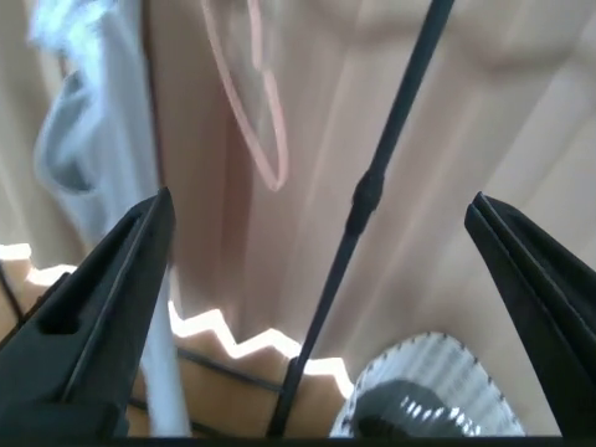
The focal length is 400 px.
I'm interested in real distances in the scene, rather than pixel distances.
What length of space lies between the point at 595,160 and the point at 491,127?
0.179 meters

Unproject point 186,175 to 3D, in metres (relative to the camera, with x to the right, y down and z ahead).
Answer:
(-0.226, -0.098, 0.817)

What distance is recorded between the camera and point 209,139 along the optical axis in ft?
2.445

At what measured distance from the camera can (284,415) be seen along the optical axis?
99.8 cm

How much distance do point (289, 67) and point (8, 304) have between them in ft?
3.335

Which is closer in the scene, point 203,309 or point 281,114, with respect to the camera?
point 281,114

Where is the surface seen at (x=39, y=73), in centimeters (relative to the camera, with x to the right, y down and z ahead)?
(-44.3, -25.6, 67.7)

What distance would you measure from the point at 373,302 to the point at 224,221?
0.408 metres

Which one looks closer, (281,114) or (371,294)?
(281,114)

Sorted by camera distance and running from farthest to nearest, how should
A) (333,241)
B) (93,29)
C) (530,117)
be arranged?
(333,241) → (530,117) → (93,29)

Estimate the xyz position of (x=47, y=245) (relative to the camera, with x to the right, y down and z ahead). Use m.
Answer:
(-0.680, 0.059, 1.080)

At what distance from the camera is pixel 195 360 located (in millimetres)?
1075

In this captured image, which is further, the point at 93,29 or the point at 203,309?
the point at 203,309

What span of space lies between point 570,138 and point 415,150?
232mm

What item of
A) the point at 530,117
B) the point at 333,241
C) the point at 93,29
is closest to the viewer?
the point at 93,29

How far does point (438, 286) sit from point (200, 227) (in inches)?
21.82

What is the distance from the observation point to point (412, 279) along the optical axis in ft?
2.965

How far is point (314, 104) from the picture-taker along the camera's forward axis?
0.673 m

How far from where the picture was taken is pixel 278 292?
1049 mm

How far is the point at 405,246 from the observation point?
83.4cm

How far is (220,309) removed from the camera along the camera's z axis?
1.124m

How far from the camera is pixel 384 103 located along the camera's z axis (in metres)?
0.641

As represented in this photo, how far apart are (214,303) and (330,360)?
1.205ft
